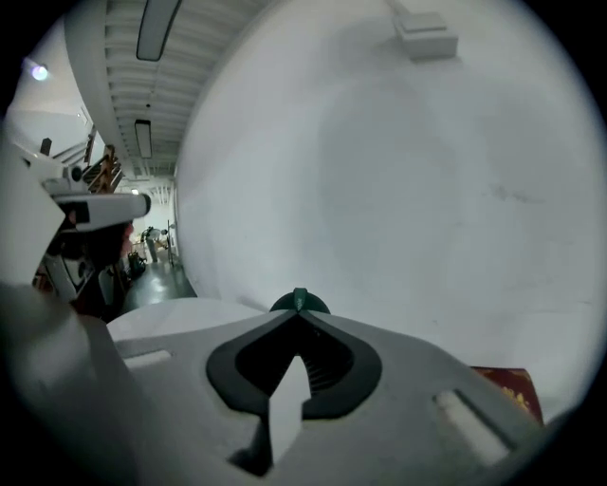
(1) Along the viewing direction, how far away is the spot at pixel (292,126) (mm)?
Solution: About 257 mm.
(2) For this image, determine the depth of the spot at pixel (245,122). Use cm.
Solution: Maybe 37.1 cm.
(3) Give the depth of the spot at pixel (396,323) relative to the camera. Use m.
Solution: It's 0.187 m away.
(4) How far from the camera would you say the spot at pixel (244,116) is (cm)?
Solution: The depth is 37.1 cm.
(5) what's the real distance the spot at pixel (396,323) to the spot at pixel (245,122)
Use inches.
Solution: The distance is about 25.3 in.
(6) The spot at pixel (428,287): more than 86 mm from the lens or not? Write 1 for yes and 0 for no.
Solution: 1
